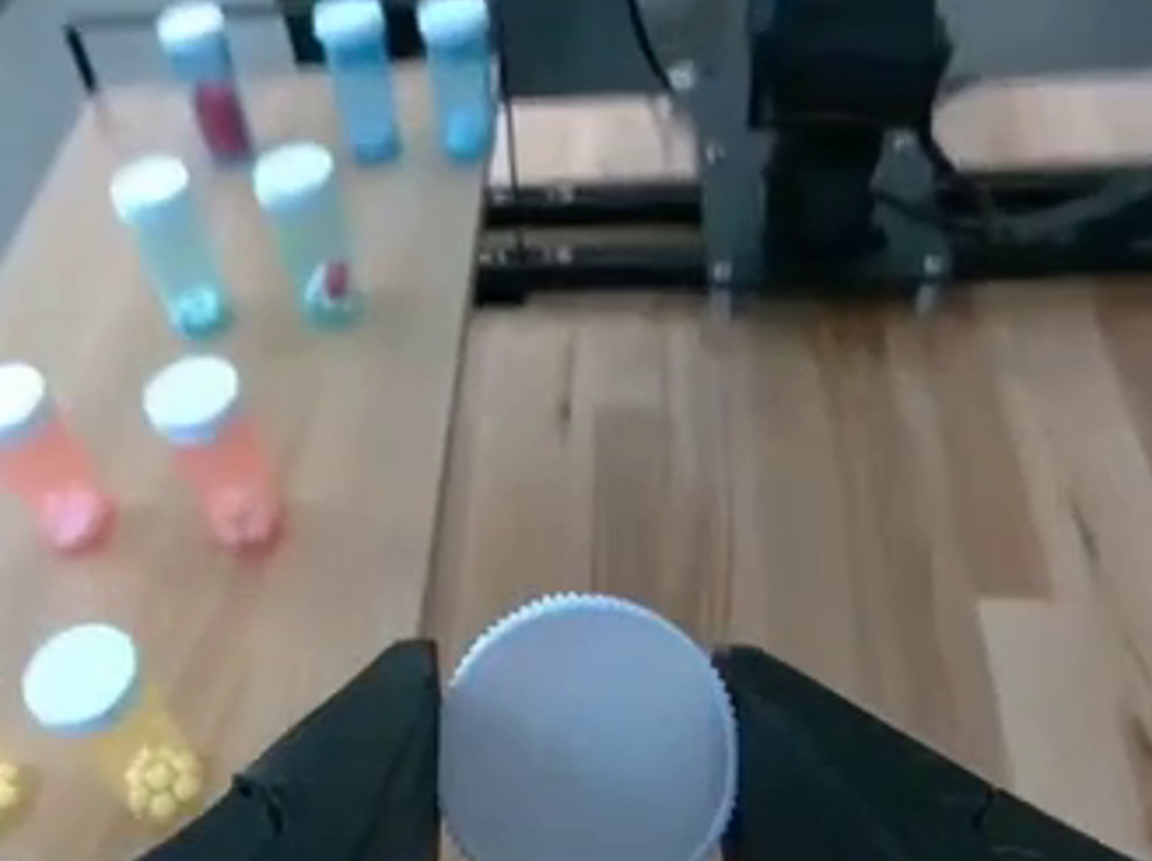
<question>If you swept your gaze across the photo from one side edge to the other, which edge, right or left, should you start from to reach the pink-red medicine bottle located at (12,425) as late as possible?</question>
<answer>right</answer>
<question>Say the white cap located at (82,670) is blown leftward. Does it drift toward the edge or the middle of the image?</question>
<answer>the edge</answer>
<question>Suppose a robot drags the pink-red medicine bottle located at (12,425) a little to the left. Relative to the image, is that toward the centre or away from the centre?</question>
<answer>away from the centre</answer>
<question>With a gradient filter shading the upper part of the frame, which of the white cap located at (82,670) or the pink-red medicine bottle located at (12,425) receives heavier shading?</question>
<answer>the pink-red medicine bottle</answer>
